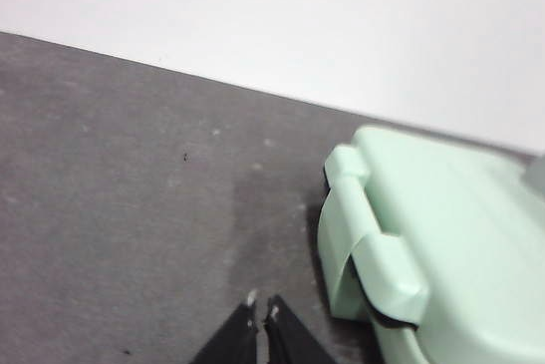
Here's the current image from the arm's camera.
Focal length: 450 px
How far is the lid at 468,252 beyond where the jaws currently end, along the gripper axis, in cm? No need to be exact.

The lid at 468,252 is 13 centimetres ahead.

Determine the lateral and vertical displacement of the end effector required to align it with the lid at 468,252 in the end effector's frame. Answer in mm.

It's 116 millimetres to the right and 46 millimetres down in the gripper's frame.

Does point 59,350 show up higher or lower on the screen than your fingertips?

In the image, point 59,350 appears lower than the fingertips.

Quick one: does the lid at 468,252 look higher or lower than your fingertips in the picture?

In the picture, the lid at 468,252 appears higher than the fingertips.

